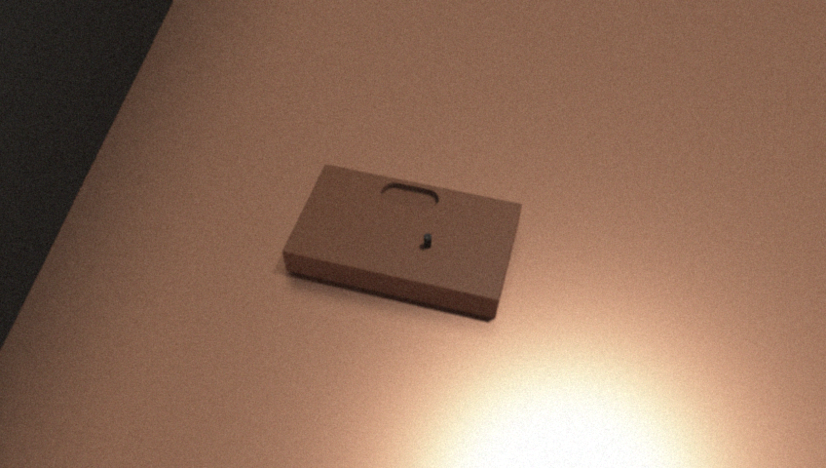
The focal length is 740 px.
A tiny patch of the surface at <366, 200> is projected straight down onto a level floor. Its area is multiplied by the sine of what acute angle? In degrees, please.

90

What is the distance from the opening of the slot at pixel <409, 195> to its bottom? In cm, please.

0.7

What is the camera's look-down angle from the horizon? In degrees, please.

51

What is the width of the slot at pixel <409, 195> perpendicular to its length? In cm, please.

2.4

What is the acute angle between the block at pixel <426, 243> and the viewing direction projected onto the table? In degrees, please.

74

